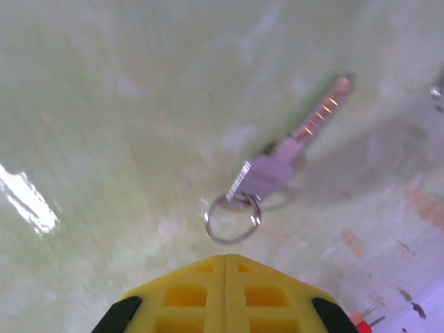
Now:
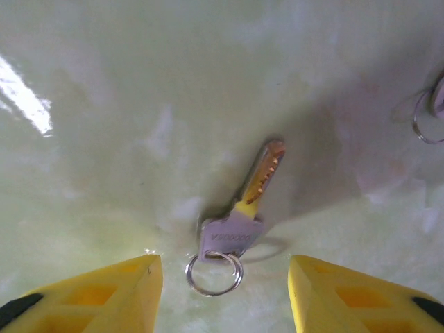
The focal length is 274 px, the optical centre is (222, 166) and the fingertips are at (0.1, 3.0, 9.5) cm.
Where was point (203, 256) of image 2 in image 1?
[231, 198]
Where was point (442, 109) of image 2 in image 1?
out of view
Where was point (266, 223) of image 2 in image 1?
[292, 170]
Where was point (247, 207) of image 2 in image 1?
[294, 146]
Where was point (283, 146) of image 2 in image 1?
[346, 87]
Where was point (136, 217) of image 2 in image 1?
[184, 137]
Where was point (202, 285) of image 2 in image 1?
[214, 232]
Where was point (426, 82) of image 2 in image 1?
out of view
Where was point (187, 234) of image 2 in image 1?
[223, 169]
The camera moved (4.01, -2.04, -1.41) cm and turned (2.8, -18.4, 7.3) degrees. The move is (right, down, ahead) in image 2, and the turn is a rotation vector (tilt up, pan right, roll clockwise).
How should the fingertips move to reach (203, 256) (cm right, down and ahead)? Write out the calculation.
Same point in image 1: (231, 198)
Lens distortion: small
Without the rotation = (231, 198) rotated by (-2.8, 18.4, -7.3) degrees = (329, 207)
Shift in x = 329 - 203 = 126 px
Pixels from centre = 329 - 222 = 107 px
Depth = (focal length * move right - pixels from centre * move ahead) / shift = (274 * 4.01 - 107 * (-1.41)) / 126 = (1098.74 - (-150.87)) / 126 = 1249.61 / 126 = 9.9 cm
Right of the camera = (x - centre x) * depth / focal length = (203 - 222) * 9.9 / 274 = -0.7 cm
Down from the camera = (y - centre y) * depth / focal length = (256 - 166) * 9.9 / 274 = 3.3 cm
Offset = (right, down, depth) - fingertips = (-0.7, 3.3, 9.9) - (0.1, 3.0, 9.5) = (-0.8, 0.3, 0.4) cm
Between the fingers? yes
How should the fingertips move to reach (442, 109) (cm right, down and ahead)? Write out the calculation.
Same point in image 1: out of view, so can't triangulate
Depth by eye ~ 8.9 cm
Right of the camera ~ 7.3 cm
Down from the camera ~ -1.9 cm
Offset = (right, down, depth) - fingertips = (7.3, -1.9, 8.9) - (0.1, 3.0, 9.5) = (7.2, -4.9, -0.6) cm
Between the fingers? no
